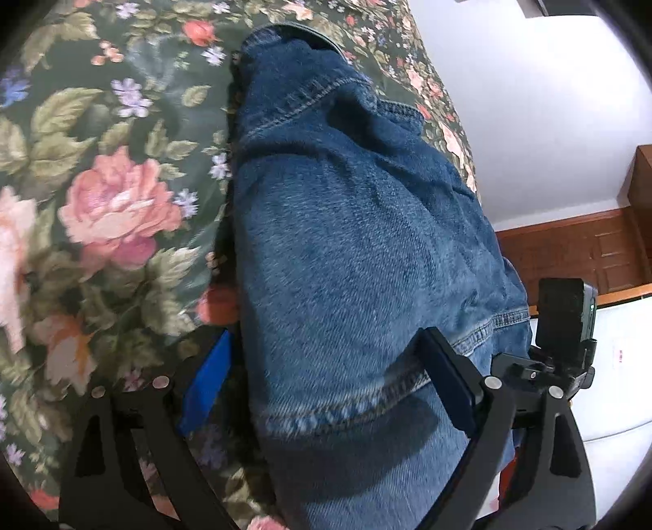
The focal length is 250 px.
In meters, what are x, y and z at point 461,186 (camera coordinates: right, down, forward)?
(0.094, -0.053, 0.151)

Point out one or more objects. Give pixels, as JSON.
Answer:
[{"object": "bed", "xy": [102, 135]}, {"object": "flowered bedspread", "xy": [102, 163]}]

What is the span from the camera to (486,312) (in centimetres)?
13.5

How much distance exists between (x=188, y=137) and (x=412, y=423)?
18.1cm

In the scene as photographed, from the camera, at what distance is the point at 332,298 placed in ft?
0.313

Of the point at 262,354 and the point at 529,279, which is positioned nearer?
the point at 262,354

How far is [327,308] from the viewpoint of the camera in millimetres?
94

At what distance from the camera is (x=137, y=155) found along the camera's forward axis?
8.9 centimetres

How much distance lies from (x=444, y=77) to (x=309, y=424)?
1.525 metres

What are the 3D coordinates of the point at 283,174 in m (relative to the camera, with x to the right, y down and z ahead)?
(-0.020, -0.041, 0.110)

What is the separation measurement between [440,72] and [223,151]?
1419 mm

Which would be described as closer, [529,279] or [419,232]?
[419,232]

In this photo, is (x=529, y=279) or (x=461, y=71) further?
(x=529, y=279)

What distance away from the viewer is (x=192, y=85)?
0.337 ft

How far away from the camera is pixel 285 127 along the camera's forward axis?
11.2cm

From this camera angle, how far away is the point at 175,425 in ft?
0.168

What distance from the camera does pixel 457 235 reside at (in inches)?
5.41

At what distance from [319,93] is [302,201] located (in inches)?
2.38
